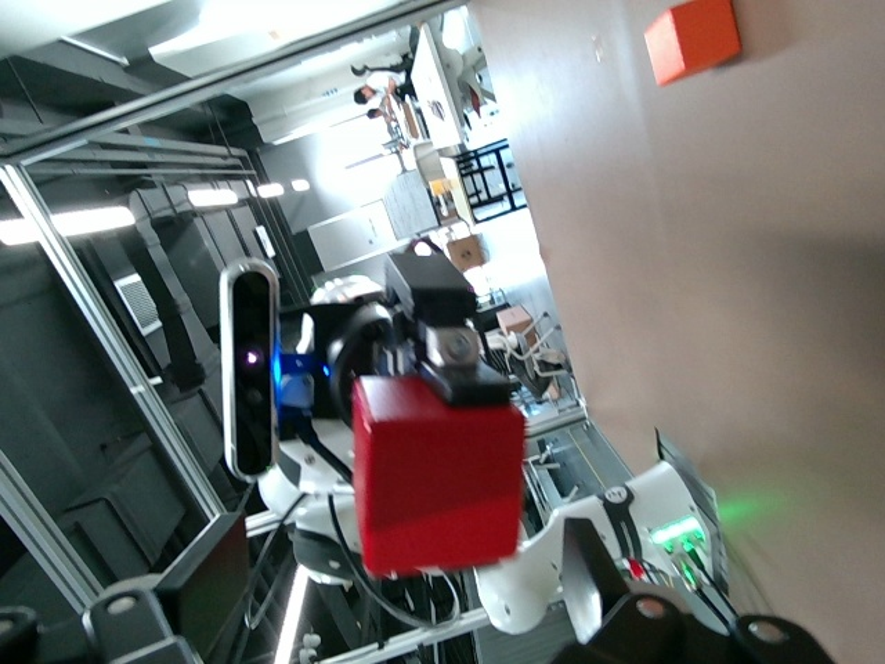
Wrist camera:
TCP-closest the orange block located at (x=693, y=38) or the red block located at (x=437, y=469)	The red block.
